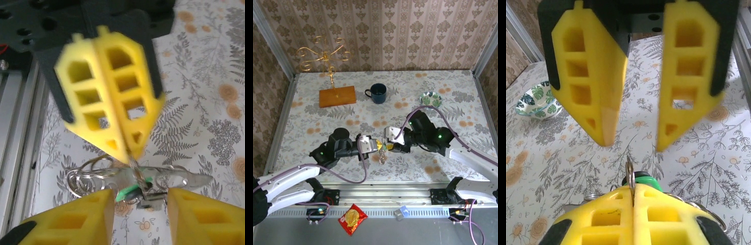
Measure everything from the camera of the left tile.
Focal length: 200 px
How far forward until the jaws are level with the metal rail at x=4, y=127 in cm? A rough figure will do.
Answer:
That'd be 19 cm.
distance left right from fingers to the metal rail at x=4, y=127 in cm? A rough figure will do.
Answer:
Approximately 19 cm to the left.
